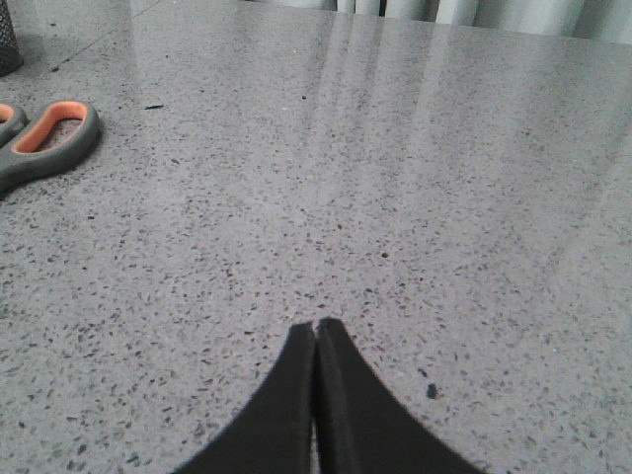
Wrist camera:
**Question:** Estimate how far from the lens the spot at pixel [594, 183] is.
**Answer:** 286 mm

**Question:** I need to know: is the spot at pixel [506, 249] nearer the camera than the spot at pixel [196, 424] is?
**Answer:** no

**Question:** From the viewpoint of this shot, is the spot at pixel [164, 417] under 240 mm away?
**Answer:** yes

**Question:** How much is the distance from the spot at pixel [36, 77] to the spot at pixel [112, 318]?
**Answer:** 244 mm

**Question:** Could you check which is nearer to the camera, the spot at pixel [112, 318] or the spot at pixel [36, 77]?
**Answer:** the spot at pixel [112, 318]

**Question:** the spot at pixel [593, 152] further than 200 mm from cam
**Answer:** yes

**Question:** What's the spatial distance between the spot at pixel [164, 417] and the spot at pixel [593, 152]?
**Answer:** 304 mm

